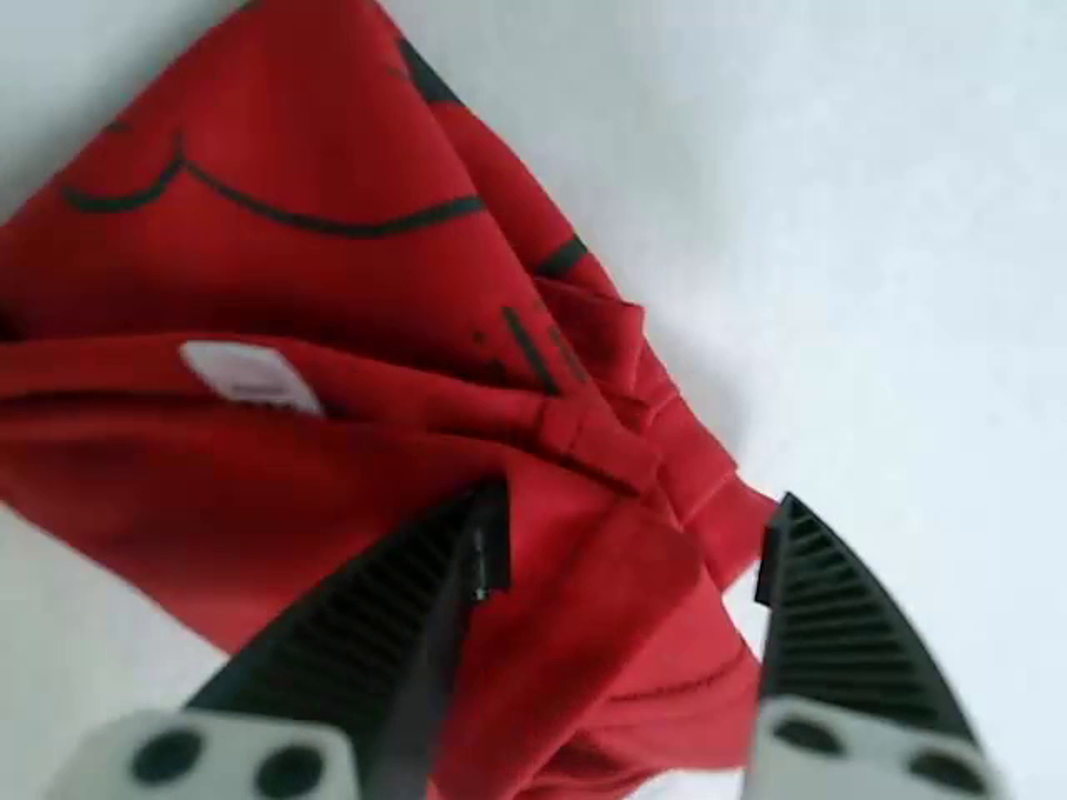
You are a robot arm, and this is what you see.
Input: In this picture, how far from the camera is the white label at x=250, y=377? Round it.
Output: 13 centimetres
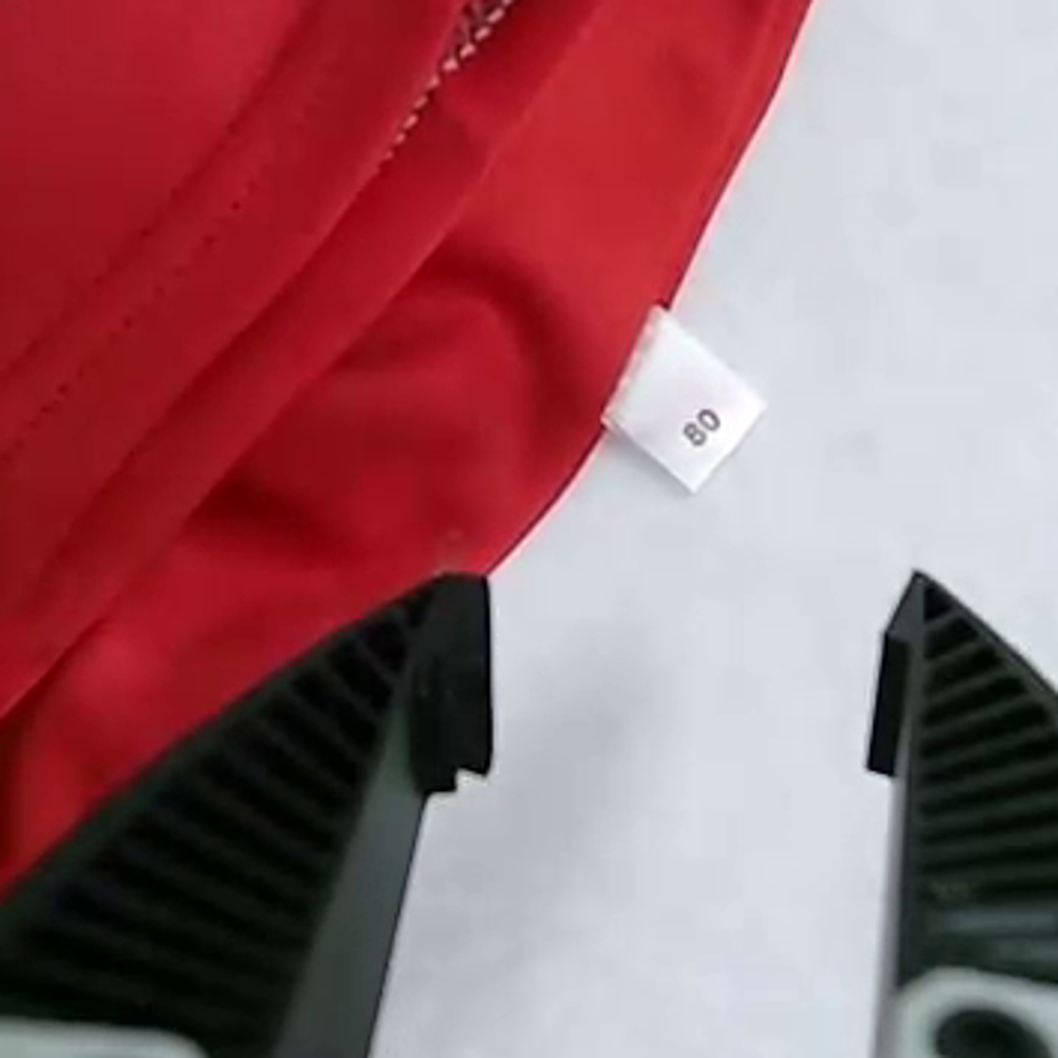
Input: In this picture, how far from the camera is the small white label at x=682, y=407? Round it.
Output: 16 centimetres
